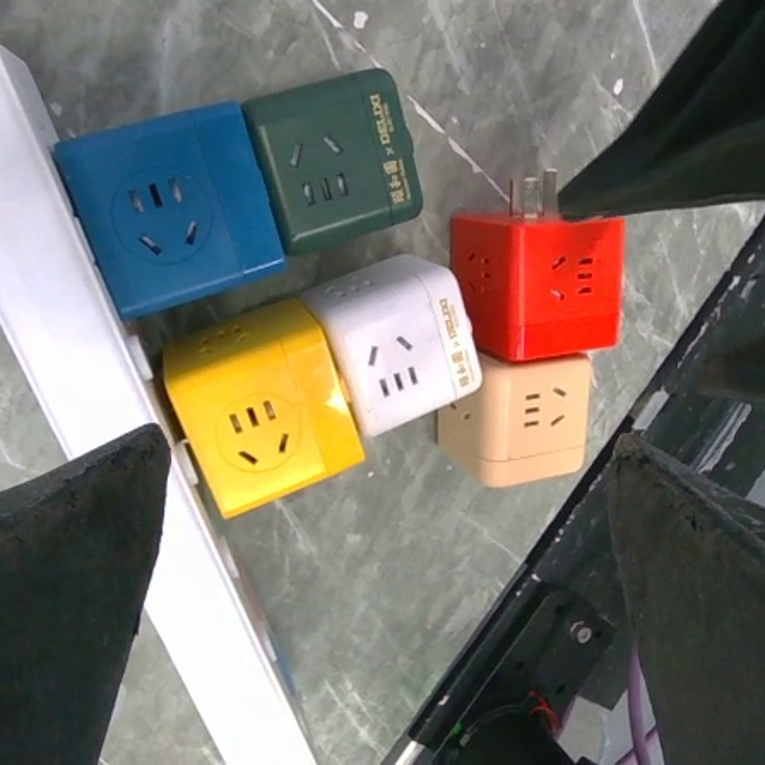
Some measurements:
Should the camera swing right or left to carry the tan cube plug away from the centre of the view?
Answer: left
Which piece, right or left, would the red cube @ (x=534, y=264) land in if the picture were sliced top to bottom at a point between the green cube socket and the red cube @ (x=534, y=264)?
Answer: right
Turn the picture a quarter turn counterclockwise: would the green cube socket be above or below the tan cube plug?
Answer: below
